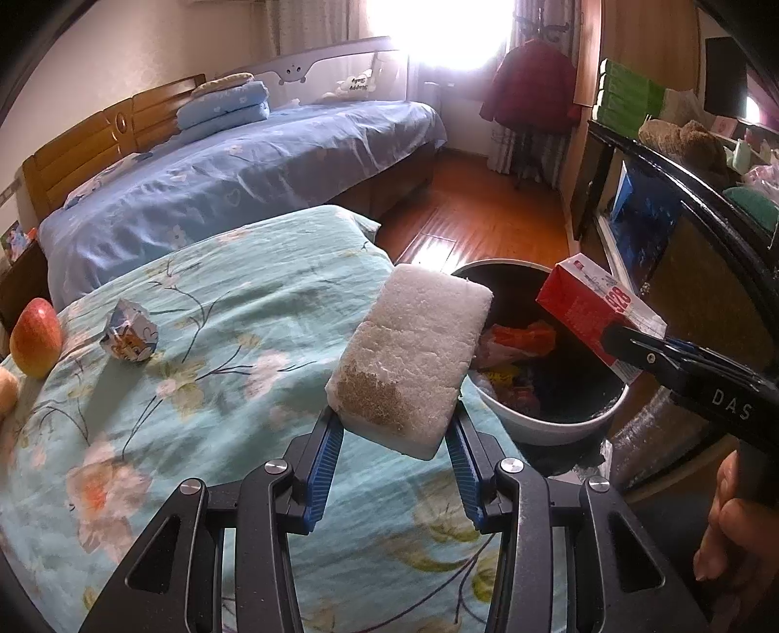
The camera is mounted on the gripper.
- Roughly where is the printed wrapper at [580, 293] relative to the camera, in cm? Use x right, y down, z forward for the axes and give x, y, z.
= (10.7, -2.4, 14.9)
